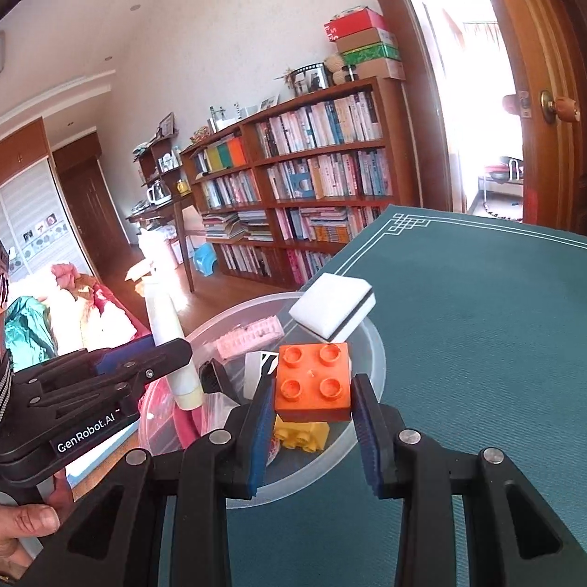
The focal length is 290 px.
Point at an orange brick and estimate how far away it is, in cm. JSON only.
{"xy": [312, 387], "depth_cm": 11.4}
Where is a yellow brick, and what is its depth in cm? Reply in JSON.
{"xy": [302, 436], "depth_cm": 17.6}
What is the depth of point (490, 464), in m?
0.060
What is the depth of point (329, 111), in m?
1.023
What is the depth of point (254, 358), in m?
0.237
